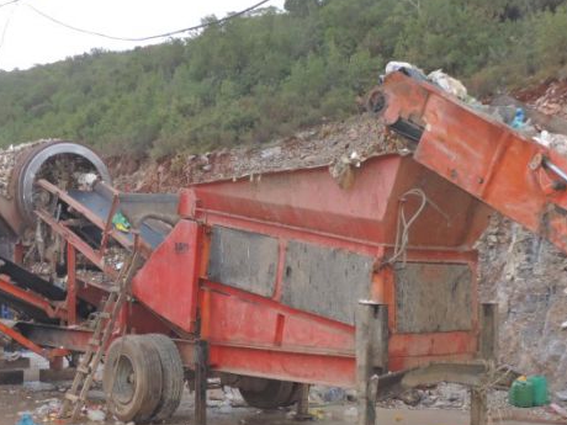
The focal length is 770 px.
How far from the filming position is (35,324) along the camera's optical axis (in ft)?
29.4

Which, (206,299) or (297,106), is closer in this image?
(206,299)

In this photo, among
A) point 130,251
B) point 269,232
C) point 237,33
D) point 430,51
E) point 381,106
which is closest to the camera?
point 381,106

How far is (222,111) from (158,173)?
2182 mm

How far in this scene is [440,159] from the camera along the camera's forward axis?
194 inches

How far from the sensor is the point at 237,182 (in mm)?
6551

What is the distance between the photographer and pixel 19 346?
405 inches

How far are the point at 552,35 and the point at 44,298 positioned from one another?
9347mm

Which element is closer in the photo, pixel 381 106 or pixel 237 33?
pixel 381 106

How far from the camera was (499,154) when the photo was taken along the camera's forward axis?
4.60 meters

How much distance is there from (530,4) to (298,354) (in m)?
13.2

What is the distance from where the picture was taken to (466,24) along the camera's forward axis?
16.3 meters

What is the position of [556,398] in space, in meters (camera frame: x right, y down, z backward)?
(2.92, 2.00, -8.38)

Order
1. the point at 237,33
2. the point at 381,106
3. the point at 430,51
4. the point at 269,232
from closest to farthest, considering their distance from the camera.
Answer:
the point at 381,106, the point at 269,232, the point at 430,51, the point at 237,33

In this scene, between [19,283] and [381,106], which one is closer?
[381,106]

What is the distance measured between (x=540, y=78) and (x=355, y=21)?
8.51 metres

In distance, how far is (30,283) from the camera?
8.85 meters

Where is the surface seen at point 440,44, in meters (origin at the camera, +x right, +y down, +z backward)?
(3.21, -3.44, -16.11)

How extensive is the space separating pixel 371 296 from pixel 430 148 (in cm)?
118

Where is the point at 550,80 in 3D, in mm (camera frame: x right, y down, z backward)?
(4270, -2111, -12657)

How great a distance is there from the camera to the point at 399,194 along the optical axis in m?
5.38

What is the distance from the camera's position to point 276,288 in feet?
20.4

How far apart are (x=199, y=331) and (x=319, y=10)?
17601 mm
